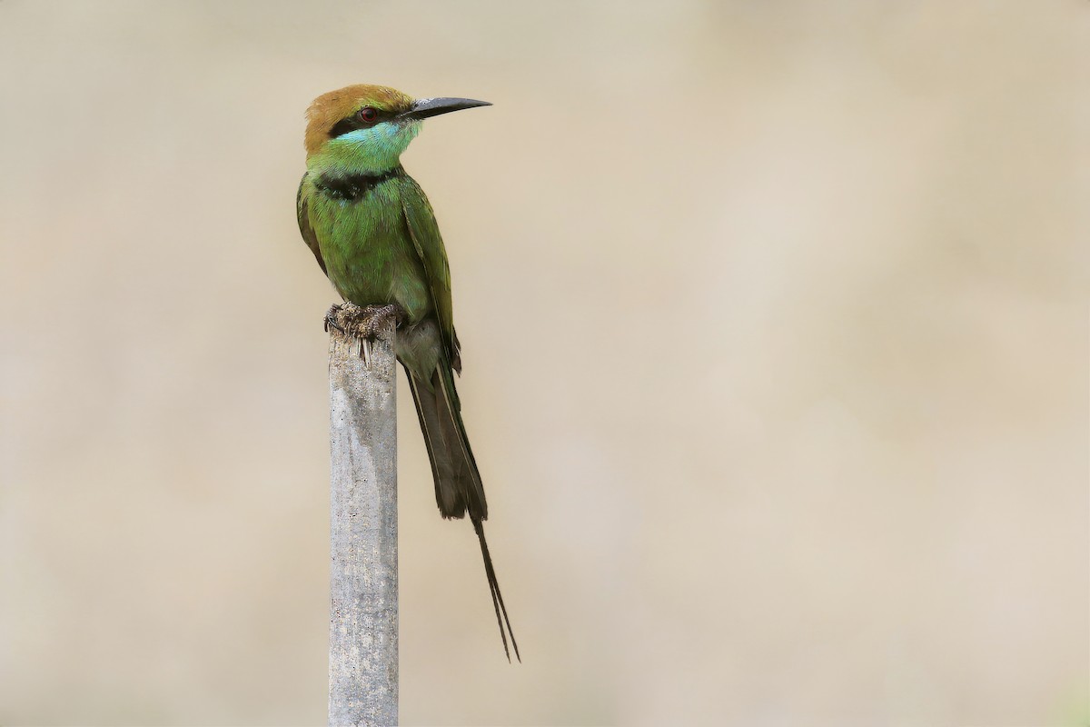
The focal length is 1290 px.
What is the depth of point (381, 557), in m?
0.327
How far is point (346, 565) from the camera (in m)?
0.326
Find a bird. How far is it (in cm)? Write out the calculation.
Position in the image: (396, 272)
Opposite edges: (343, 88), (509, 660)
Size in pixels = √((509 - 343)² + (660 - 88)²) = 596 px
True size ≈ 18.2 cm
Distance from the camera = focal length · true size / size in pixels = 1290 · 18.2 / 596 = 39.4 cm
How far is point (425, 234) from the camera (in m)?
0.395
